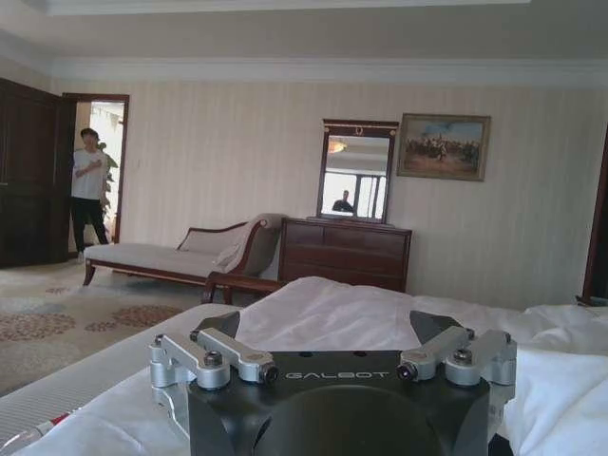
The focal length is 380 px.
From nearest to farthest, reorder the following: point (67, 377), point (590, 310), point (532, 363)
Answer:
point (532, 363) < point (67, 377) < point (590, 310)

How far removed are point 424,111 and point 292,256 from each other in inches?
72.36

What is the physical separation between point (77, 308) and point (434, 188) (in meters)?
3.202

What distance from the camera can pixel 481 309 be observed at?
1.568 m

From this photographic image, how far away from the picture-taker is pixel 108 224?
453.5 centimetres

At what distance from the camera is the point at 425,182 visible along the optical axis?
352.9 centimetres

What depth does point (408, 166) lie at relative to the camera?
354.9 centimetres

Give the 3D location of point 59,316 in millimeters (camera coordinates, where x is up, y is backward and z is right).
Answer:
(-603, -2659, -1750)

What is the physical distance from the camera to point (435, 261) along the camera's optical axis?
3.533 m

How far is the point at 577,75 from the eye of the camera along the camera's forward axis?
3214mm

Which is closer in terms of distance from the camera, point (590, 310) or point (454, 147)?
point (590, 310)

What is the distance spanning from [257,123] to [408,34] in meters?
1.640

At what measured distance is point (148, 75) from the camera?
4.107 meters

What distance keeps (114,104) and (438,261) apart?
12.985 feet

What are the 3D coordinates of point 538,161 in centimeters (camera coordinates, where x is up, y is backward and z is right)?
(62.7, -330.7, 207.8)

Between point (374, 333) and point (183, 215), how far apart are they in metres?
3.396

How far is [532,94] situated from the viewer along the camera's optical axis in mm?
3296

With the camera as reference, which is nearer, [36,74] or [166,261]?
[166,261]

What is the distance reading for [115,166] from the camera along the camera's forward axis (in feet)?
14.493

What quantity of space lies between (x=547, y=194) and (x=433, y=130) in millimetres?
1148

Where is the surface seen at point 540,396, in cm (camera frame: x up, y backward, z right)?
(-17.6, -39.8, 25.2)

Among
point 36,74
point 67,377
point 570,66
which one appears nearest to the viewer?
point 67,377

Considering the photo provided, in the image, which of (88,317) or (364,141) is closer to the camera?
(88,317)
